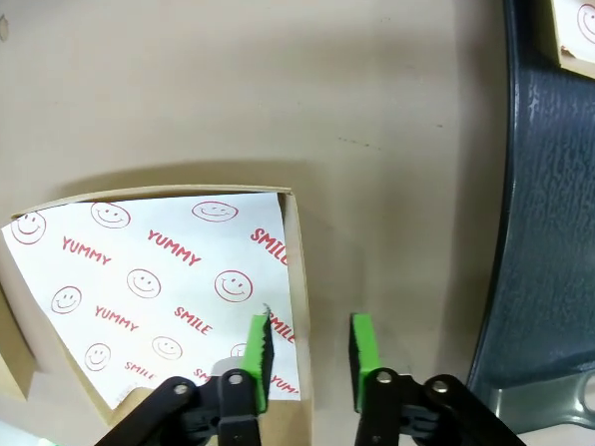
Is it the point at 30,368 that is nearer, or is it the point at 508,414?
the point at 508,414

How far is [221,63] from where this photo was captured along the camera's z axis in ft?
0.411

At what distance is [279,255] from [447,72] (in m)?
0.098

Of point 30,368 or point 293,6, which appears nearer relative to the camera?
point 293,6

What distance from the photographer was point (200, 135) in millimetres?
137

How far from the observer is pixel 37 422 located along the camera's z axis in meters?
0.251

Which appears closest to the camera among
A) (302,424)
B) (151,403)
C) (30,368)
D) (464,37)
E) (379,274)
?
(151,403)

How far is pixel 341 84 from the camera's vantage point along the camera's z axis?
0.407ft

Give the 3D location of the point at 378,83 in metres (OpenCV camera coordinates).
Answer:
(0.029, -0.051, 0.122)

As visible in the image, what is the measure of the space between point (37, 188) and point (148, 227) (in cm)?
7.8

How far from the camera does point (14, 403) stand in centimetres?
24.7

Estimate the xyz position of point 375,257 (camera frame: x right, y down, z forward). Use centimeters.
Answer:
(3.3, 1.5, 15.0)

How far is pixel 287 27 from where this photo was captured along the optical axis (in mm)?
118

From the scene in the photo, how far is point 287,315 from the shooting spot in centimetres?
16.1

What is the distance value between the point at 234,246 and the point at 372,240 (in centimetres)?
5.7

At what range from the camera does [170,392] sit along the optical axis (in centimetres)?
9.1

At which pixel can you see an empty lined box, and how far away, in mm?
(153, 279), 158 mm

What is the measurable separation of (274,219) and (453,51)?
94 millimetres
